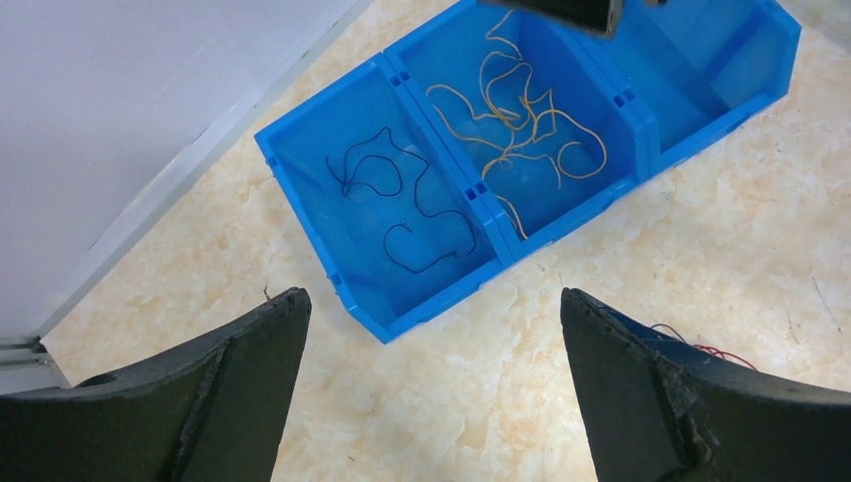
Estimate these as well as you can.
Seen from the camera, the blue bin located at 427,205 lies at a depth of 499mm.
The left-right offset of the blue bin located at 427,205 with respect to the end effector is 7mm left.
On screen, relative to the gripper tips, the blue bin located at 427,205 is higher.
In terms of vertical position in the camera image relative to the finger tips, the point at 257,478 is further down.
